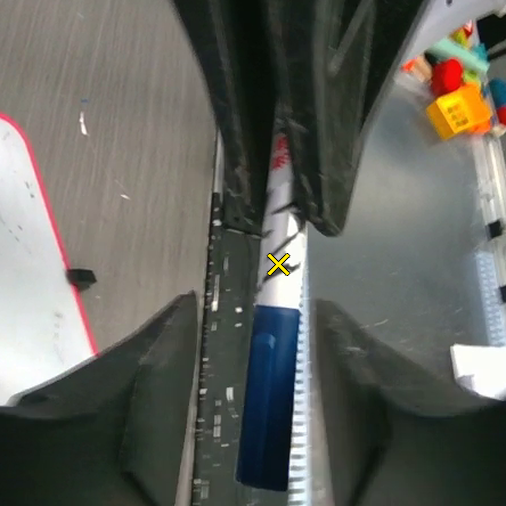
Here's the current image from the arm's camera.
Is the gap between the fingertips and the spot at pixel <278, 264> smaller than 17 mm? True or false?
False.

